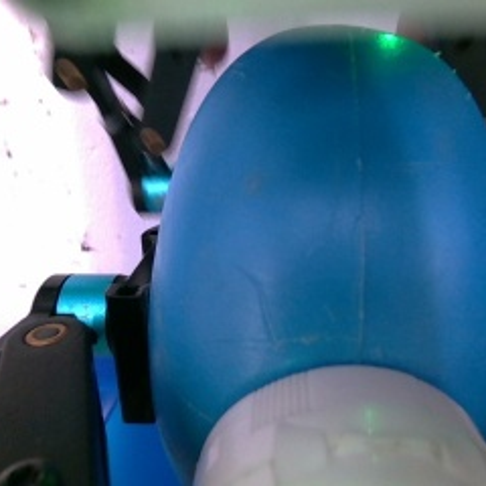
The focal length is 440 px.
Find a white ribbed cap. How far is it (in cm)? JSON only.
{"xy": [347, 434], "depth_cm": 5.2}
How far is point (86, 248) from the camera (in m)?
0.302
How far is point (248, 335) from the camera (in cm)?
6.6
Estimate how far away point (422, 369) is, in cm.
6.5
